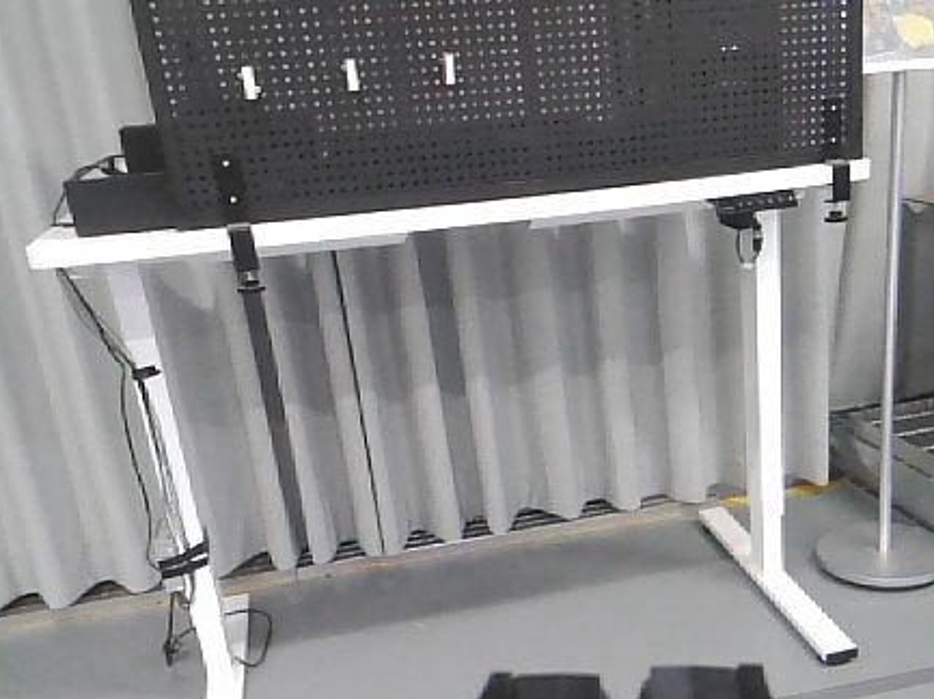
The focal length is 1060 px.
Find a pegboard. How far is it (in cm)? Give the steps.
Location: (352, 106)
Edges: (156, 113), (859, 113)
Apparent size = 859 - 156 = 703 px
Physical size ≈ 97.8 cm
Distance = focal length * physical size / apparent size = 1060 * 97.8 / 703 = 147.5 cm
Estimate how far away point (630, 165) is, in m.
1.537
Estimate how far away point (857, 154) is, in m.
1.624
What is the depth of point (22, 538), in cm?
214.5
